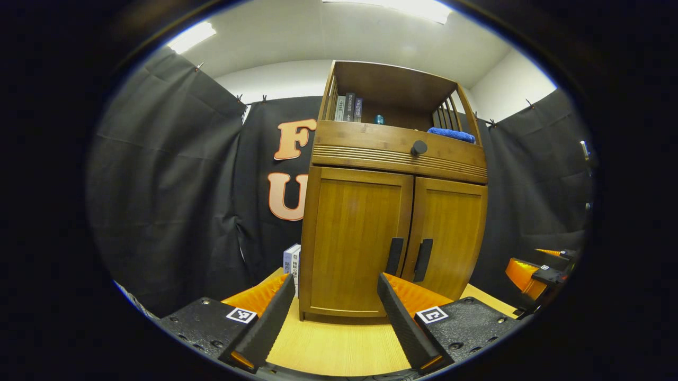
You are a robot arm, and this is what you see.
(1) Where in the image can you see the round dark knob?
Solution: (418, 147)
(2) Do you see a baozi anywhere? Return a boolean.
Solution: false
(3) Where in the image do you see a book, and how far from the camera (in millimetres)?
Solution: (291, 261), 341 mm
